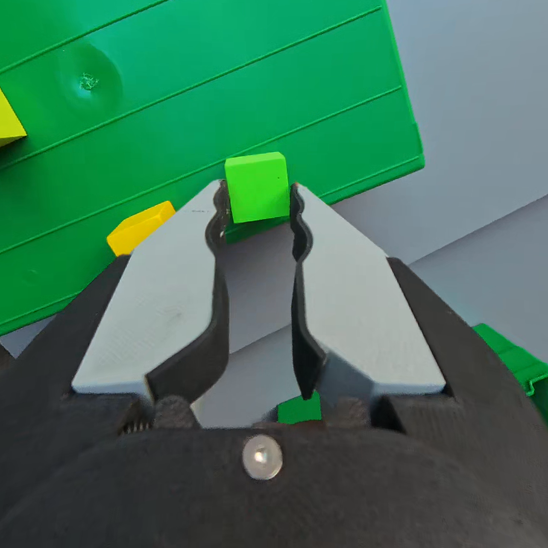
> What's the distance to point (217, 327) from the camera position in m? Digits only.
0.077
> Which is more close to camera, point (179, 139) or point (133, 396)?
point (133, 396)
> Point (86, 52) and point (441, 171): which of them is farther from the lens?
point (441, 171)
